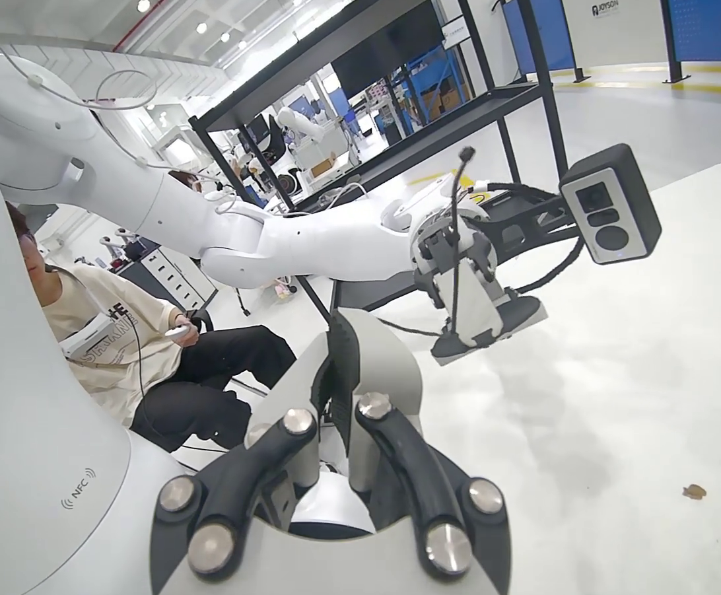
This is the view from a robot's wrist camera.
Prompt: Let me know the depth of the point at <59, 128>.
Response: about 31.6 cm

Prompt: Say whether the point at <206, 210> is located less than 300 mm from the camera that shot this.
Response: no

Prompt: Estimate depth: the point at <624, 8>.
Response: about 162.9 cm

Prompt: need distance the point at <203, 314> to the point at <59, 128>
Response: about 73.2 cm

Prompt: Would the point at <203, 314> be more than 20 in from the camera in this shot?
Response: yes

